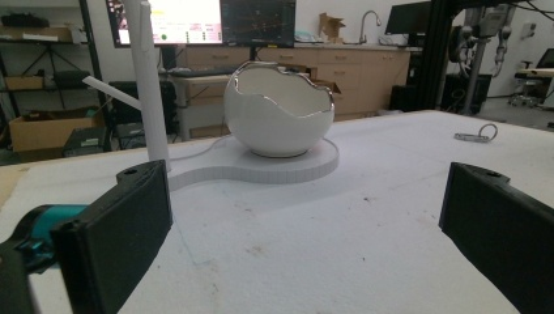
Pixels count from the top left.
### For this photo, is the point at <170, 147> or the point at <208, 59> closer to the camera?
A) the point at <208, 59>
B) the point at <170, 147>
B

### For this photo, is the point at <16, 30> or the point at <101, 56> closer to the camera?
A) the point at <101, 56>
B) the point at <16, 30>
B

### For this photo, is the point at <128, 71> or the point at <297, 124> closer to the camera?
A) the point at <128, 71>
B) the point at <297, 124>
B

